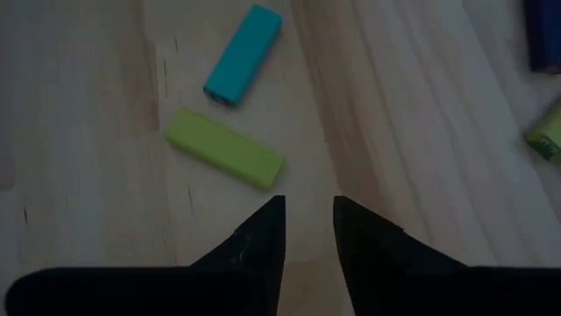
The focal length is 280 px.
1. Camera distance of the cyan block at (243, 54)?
around 19.5 cm
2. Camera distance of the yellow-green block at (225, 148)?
around 17.7 cm
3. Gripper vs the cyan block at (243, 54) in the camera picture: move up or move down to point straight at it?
up
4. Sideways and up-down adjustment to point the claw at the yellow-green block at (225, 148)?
4.6 cm left, then 0.0 cm up
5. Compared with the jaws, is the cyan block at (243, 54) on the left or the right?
left
